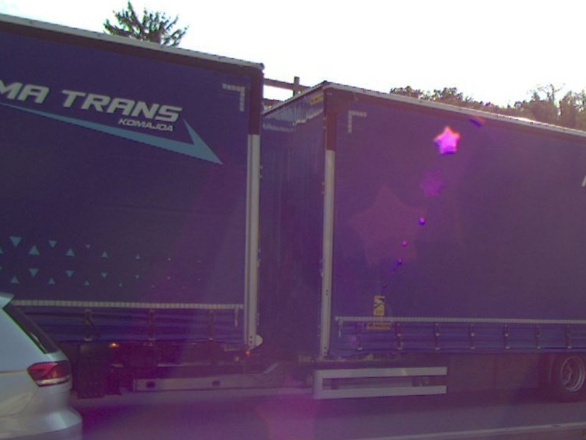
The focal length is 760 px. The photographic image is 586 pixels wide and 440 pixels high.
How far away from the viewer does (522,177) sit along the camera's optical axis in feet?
35.4

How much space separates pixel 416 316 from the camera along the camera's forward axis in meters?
9.88

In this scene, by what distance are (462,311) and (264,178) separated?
333cm

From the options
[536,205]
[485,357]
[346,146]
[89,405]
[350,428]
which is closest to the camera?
[89,405]

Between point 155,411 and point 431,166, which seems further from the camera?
point 431,166

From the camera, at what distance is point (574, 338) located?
36.5ft

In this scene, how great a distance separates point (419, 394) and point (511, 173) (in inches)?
129

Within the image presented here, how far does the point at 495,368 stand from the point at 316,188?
140 inches

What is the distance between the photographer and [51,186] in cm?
803

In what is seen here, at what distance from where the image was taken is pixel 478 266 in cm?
1037

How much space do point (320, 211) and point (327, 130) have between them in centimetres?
95

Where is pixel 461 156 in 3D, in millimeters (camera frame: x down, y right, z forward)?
(-821, 2313, 10314)

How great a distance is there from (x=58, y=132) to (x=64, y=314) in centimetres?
330

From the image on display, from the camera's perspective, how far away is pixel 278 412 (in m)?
8.97

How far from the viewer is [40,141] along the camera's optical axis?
7998 millimetres

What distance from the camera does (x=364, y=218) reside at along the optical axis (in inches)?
378

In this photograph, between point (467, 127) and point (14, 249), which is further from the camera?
point (467, 127)

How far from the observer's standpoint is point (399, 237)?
32.2ft

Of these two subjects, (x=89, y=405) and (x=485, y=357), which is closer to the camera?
(x=89, y=405)

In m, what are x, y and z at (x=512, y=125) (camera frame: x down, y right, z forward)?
(-1.29, 3.15, 10.75)

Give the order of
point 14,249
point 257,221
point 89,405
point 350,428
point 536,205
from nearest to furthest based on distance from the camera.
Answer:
1. point 89,405
2. point 14,249
3. point 350,428
4. point 257,221
5. point 536,205

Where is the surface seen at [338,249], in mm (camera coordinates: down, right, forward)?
(346, 575, 9406)

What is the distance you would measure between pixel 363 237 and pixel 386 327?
1.16m
